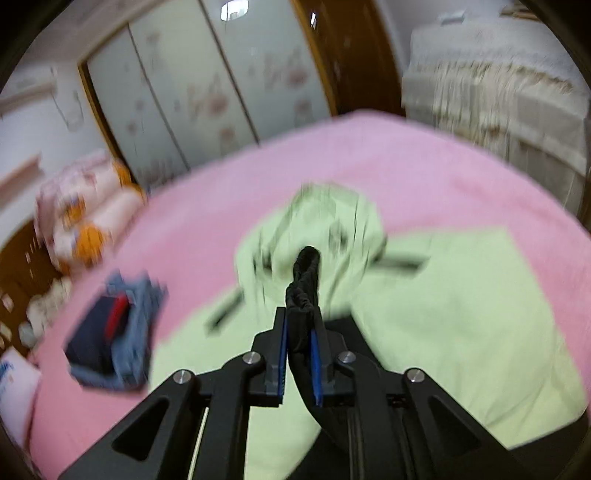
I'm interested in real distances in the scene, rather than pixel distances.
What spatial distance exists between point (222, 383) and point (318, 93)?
2.066m

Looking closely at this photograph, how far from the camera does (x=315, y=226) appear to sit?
371 millimetres

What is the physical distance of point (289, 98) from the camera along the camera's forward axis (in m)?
1.578

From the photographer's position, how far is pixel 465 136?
34.88 inches

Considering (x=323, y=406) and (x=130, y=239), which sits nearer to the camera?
(x=323, y=406)

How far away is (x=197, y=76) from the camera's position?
1.326 meters

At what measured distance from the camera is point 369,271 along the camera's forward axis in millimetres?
292

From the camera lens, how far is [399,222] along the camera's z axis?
0.354 metres

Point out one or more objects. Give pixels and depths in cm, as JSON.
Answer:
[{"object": "wardrobe doors", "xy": [207, 81], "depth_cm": 137.6}, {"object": "pale green hooded garment", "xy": [443, 314], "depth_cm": 21.4}, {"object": "pink bed", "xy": [424, 166], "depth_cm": 48.7}]

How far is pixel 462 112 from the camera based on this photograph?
2.684 feet

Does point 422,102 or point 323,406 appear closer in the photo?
point 323,406

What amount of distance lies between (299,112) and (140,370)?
1997 mm

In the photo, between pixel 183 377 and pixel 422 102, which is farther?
pixel 422 102

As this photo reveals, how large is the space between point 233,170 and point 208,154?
3.611 feet

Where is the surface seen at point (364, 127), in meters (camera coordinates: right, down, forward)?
(0.322, -0.588, 0.908)

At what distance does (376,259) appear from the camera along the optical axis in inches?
11.89

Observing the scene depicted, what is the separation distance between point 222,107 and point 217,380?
2.051 metres

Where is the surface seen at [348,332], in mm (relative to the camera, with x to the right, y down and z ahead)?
(56, 84, 228)
